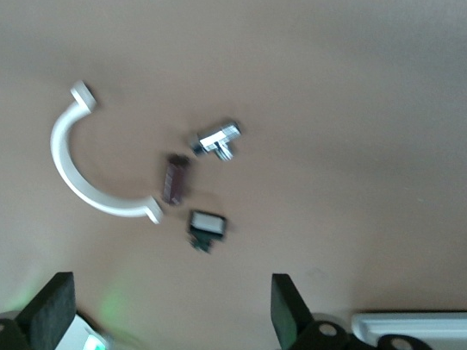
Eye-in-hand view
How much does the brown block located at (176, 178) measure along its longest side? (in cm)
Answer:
That's around 6.8 cm.
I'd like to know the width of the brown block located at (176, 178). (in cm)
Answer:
About 2.8 cm.
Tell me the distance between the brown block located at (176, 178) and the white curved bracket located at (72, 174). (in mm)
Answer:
144 mm or so.
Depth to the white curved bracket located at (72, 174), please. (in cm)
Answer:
The camera is 44.5 cm from the white curved bracket located at (72, 174).
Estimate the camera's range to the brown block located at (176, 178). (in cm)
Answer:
Around 41.3 cm.
